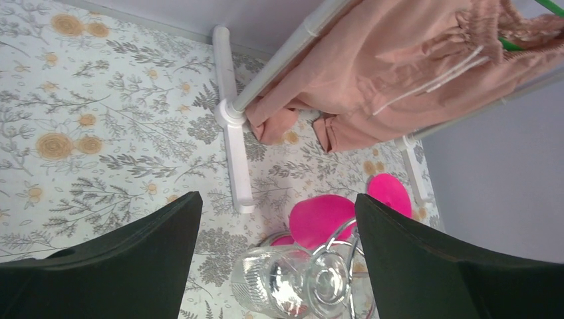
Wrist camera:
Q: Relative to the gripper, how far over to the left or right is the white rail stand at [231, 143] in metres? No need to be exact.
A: left: 0.09
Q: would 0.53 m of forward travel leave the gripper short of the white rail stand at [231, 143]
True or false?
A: False
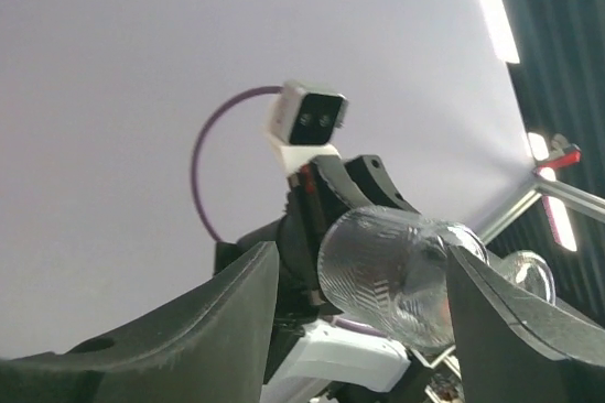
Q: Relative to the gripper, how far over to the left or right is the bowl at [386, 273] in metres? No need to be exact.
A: right: 0.01
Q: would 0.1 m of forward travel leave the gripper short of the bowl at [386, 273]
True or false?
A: False
